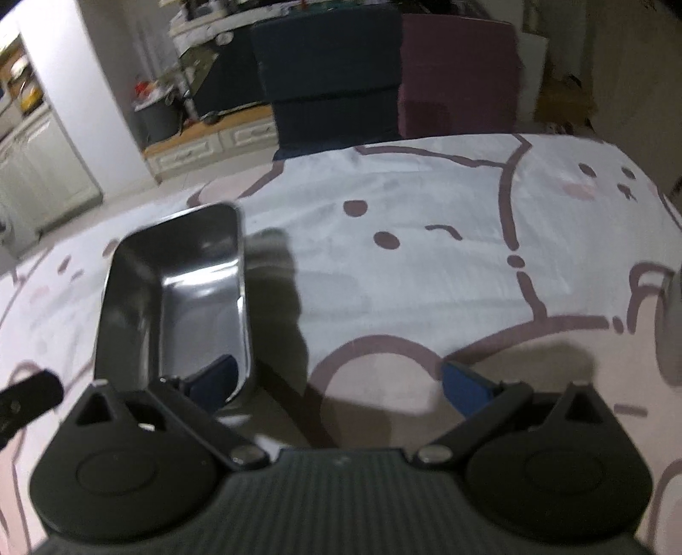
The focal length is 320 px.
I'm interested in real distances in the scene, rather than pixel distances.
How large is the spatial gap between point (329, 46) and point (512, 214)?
0.671 metres

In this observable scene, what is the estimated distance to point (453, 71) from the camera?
3.880 feet

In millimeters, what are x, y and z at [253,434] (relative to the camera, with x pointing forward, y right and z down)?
(155, -48, 78)

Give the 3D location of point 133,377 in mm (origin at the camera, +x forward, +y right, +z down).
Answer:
(164, -133, 55)

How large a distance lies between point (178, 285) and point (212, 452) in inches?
7.20

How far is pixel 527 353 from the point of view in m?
0.161

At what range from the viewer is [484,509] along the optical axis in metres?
0.039

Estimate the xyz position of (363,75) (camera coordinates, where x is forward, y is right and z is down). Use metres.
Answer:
(0.672, 0.054, -0.546)

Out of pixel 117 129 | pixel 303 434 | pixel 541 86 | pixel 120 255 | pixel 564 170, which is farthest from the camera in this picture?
pixel 541 86

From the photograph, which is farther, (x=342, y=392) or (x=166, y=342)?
(x=166, y=342)

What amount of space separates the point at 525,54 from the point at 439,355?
206.5 cm

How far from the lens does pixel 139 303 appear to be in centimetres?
19.0

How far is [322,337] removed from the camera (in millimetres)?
183

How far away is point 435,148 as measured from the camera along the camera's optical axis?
0.276 metres

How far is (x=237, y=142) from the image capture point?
161.6 cm

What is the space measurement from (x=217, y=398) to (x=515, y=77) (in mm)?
1893

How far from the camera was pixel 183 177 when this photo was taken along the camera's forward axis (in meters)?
1.677

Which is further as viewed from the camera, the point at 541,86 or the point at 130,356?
the point at 541,86

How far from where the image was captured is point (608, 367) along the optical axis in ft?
0.474

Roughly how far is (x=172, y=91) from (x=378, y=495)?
2.031m

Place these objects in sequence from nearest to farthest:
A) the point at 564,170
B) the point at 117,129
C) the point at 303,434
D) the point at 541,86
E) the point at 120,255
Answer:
the point at 303,434
the point at 120,255
the point at 564,170
the point at 117,129
the point at 541,86

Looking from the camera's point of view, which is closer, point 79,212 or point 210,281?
point 210,281

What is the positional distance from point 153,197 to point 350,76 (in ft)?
4.960
